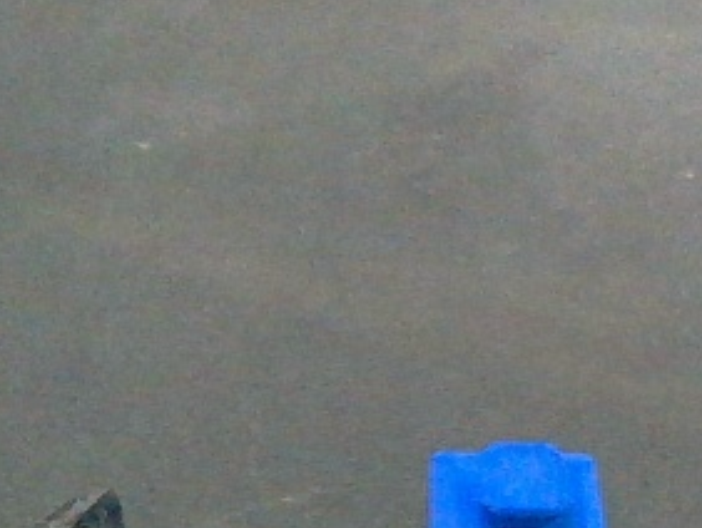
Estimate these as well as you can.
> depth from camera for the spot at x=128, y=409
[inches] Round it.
about 15 inches
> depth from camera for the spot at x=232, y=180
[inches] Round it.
about 20 inches
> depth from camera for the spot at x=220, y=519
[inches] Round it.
about 14 inches
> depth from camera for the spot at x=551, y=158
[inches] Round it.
about 21 inches
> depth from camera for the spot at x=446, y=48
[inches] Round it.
about 25 inches
